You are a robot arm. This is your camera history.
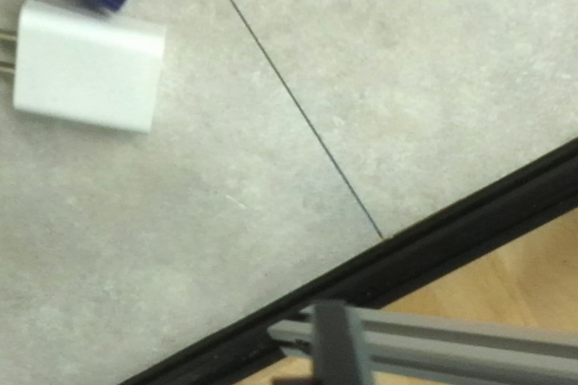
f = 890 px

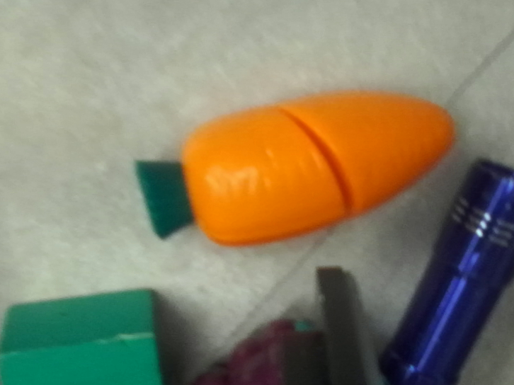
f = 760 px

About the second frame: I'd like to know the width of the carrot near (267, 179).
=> Around 31 millimetres.
